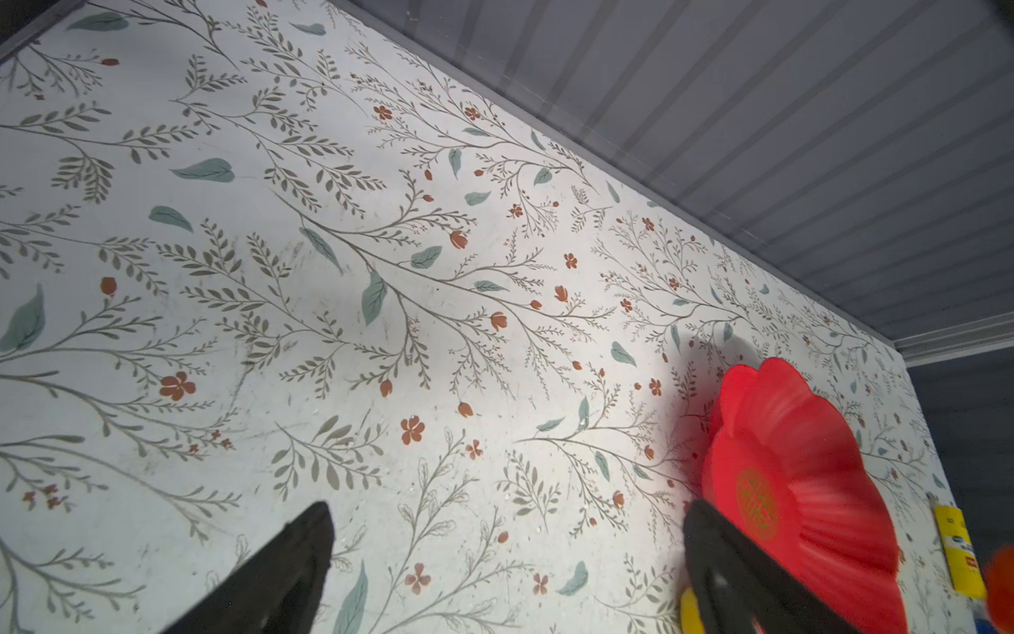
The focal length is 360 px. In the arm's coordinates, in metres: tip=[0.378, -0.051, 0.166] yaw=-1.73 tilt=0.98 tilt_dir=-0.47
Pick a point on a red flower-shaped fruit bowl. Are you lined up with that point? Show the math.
Red flower-shaped fruit bowl: pixel (787, 481)
Spot straight below the gripper: (398, 510)
Error right in the image ≈ 0.406 m
Error up in the image ≈ 0.020 m
Image right, in the arm's axes = (cos(yaw), sin(yaw)) = (cos(-1.73), sin(-1.73)) = (-0.159, -0.987)
Image up, in the arm's axes = (-sin(yaw), cos(yaw)) = (0.987, -0.159)
Move = error right · image right + error up · image up = 0.406 · (-0.159, -0.987) + 0.020 · (0.987, -0.159) = (-0.045, -0.404) m
Target = tip + move = (0.378, -0.051) + (-0.045, -0.404) = (0.333, -0.455) m
Length of the move = √((-0.045)² + (-0.404)²) = 0.406 m
Lined up (within 0.02 m)? 0.406 ≥ 0.02, so no
